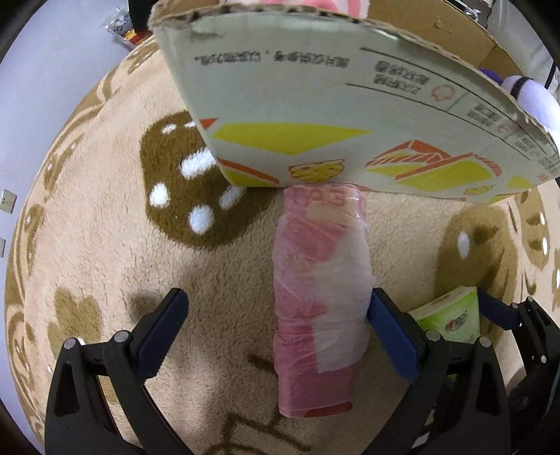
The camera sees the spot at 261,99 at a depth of 5.4 cm.
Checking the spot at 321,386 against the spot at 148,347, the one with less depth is the spot at 148,347.
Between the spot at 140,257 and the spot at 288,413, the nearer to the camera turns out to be the spot at 288,413.
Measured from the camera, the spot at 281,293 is 10.6 cm away.
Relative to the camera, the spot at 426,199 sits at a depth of 13.3 cm.
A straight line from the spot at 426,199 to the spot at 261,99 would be 14.2 cm long.
